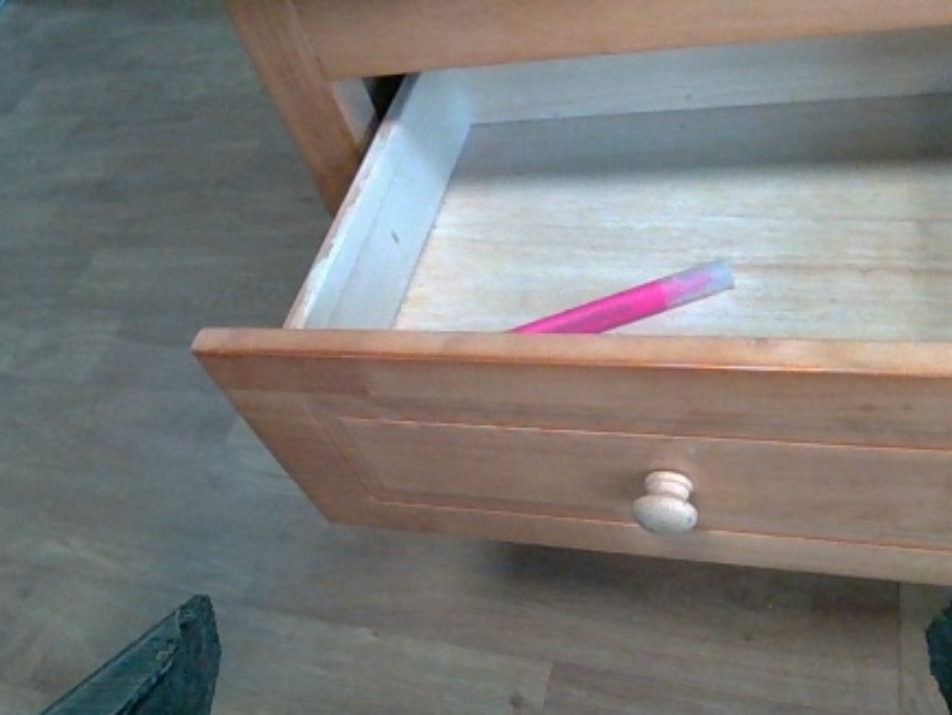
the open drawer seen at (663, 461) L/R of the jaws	Right.
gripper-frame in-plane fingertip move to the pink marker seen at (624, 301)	Right by 5.7 centimeters, down by 9.3 centimeters.
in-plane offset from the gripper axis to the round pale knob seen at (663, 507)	Right by 5.6 centimeters, down by 11.9 centimeters.
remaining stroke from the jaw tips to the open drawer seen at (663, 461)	20.3 centimeters.
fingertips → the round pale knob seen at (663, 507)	23.0 centimeters.
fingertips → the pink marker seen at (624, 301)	34.4 centimeters.
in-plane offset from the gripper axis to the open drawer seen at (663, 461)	Right by 5.7 centimeters, down by 10.7 centimeters.
